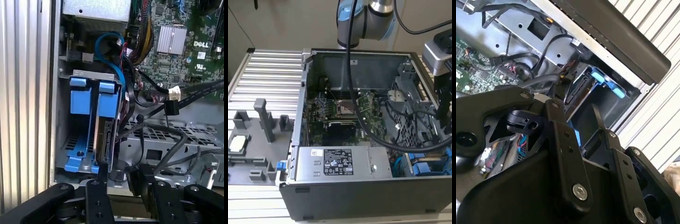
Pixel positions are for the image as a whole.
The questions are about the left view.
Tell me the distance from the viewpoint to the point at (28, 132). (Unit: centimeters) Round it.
about 38 centimetres
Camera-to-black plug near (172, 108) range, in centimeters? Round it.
about 16 centimetres
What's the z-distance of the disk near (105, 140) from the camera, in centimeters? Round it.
about 22 centimetres
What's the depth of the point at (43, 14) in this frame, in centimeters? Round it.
about 32 centimetres
